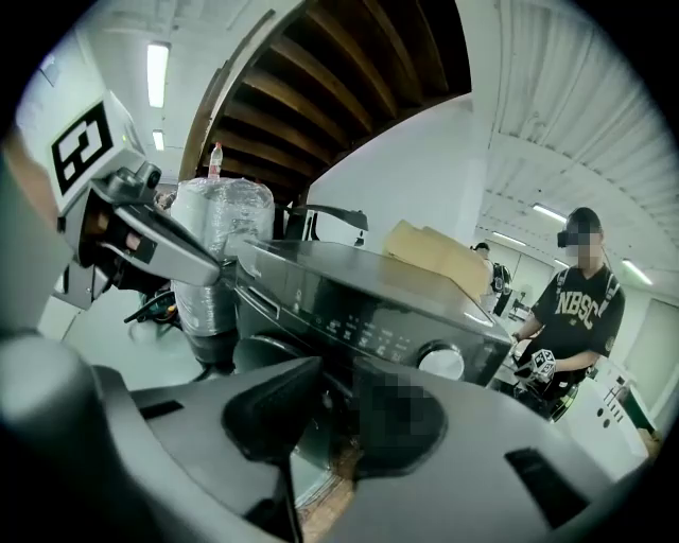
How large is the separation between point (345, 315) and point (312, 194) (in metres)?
1.93

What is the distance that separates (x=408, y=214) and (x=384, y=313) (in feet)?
4.40

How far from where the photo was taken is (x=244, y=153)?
3.520 ft

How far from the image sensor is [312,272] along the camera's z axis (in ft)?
0.83

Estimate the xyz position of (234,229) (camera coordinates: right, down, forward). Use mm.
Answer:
(-526, -239, 697)

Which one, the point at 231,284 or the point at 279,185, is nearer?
the point at 231,284

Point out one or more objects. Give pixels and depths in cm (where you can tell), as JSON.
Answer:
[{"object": "door", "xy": [249, 347]}, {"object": "knob", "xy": [445, 361], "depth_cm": 17.2}]

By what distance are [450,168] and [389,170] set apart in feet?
1.74

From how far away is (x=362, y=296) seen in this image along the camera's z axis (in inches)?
8.75

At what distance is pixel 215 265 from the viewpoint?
0.423ft

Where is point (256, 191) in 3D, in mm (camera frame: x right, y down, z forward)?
(-445, -455, 730)

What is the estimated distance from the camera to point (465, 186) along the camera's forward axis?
1.01 metres

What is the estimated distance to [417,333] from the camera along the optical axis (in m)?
0.20

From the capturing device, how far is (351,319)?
0.761 feet

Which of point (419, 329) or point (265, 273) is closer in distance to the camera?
point (419, 329)

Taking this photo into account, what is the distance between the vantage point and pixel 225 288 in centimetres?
74.0

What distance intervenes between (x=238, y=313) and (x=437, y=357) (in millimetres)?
463

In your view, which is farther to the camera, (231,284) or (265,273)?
(231,284)
